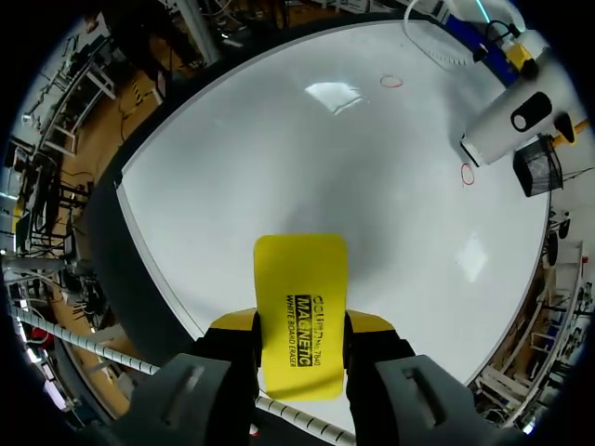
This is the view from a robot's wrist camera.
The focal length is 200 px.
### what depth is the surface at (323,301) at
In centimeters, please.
9.2 cm.

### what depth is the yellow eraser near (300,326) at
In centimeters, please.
9.1 cm.

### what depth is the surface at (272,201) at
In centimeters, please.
17.4 cm.

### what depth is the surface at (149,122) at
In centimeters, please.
19.2 cm.

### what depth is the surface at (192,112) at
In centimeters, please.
18.9 cm.

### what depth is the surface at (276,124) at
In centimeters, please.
18.3 cm.

